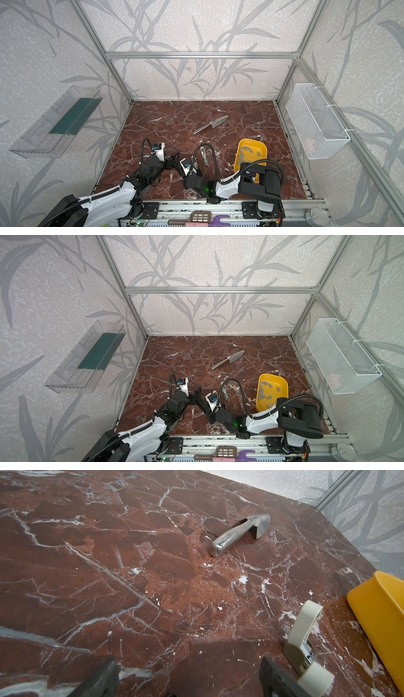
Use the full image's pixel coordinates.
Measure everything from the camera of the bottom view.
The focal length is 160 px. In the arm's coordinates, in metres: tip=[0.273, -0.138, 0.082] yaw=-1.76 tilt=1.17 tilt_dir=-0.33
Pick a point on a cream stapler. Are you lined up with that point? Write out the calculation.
Cream stapler: pixel (305, 643)
Spot straight below the gripper: (161, 685)
Offset right in the image: about 0.176 m
Offset up in the image: about 0.044 m
Image right, in the arm's axes = (cos(yaw), sin(yaw)) = (cos(-1.76), sin(-1.76)) = (-0.188, -0.982)
Image up, in the arm's axes = (-sin(yaw), cos(yaw)) = (0.982, -0.188)
Move = offset right * image right + offset up * image up = 0.176 * (-0.188, -0.982) + 0.044 * (0.982, -0.188) = (0.010, -0.181) m
Target = tip + move = (0.273, -0.138) + (0.010, -0.181) = (0.283, -0.319) m
Length of the move = sqrt(0.010^2 + (-0.181)^2) = 0.181 m
Lined up (within 0.02 m)? 0.181 >= 0.02, so no
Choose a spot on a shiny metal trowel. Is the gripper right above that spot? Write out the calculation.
Shiny metal trowel: pixel (239, 536)
Spot straight below the gripper: (161, 685)
Offset right in the image: about 0.116 m
Offset up in the image: about 0.216 m
Image right, in the arm's axes = (cos(yaw), sin(yaw)) = (cos(-1.76), sin(-1.76)) = (-0.188, -0.982)
Image up, in the arm's axes = (-sin(yaw), cos(yaw)) = (0.982, -0.188)
Move = offset right * image right + offset up * image up = 0.116 * (-0.188, -0.982) + 0.216 * (0.982, -0.188) = (0.190, -0.155) m
Target = tip + move = (0.273, -0.138) + (0.190, -0.155) = (0.463, -0.293) m
Length of the move = sqrt(0.190^2 + (-0.155)^2) = 0.245 m
Lined up (within 0.02 m)? 0.245 >= 0.02, so no
